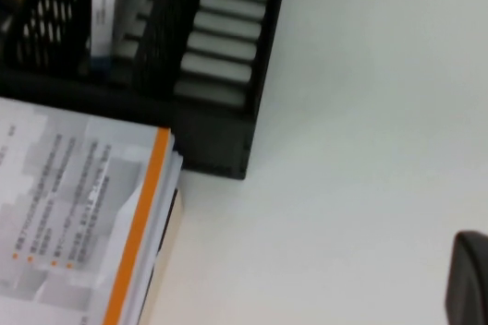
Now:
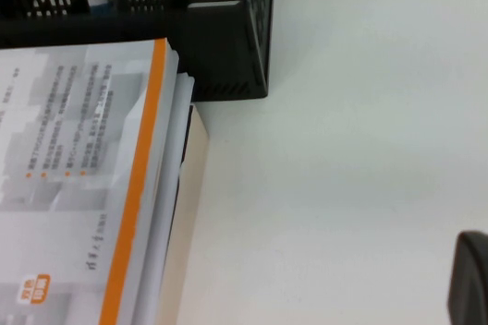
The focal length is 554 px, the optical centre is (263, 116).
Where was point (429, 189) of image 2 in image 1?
[371, 309]
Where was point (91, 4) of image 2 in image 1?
[93, 55]
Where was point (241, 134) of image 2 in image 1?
[214, 214]
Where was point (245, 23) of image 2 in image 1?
[247, 133]
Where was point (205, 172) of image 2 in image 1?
[174, 247]
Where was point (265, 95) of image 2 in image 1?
[243, 178]
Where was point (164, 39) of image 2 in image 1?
[168, 129]
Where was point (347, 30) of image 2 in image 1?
[330, 124]
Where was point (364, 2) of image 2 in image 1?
[350, 97]
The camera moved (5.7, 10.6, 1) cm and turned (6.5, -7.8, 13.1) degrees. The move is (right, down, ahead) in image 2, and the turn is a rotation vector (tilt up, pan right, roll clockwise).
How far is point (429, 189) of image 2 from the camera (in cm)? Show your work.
Match in image 1: (371, 309)
Lens distortion: small
With the camera's turn undone = (371, 309) rotated by (-6.5, 7.8, -13.1) degrees = (512, 351)
Disparity in y = 351 - 189 = 162 px
Pixels from centre = 351 - 116 = 235 px
Depth = (focal length * move down - pixels from centre * move ahead) / disparity = (554 * 10.6 - 235 * 1) / 162 = (5872.4 - 235) / 162 = 5637.4 / 162 = 34.8 cm
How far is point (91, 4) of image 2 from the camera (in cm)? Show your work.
Match in image 1: (93, 55)
Lens distortion: small
With the camera's turn undone = (93, 55) rotated by (-6.5, 7.8, -13.1) degrees = (170, 149)
Disparity in y = 149 - 4 = 145 px
Pixels from centre = 149 - 116 = 33 px
Depth = (focal length * move down - pixels from centre * move ahead) / disparity = (554 * 10.6 - 33 * 1) / 145 = (5872.4 - 33) / 145 = 5839.4 / 145 = 40.3 cm
